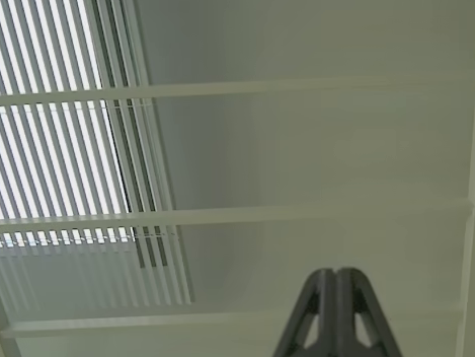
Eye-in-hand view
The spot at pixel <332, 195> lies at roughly 41.0 inches from the camera.
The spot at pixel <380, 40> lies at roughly 37.2 inches from the camera.
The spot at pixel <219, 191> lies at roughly 42.6 inches from the camera.
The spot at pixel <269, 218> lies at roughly 30.9 inches from the camera.
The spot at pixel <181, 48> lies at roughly 40.0 inches from the camera.
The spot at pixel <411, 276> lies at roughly 41.0 inches from the camera.
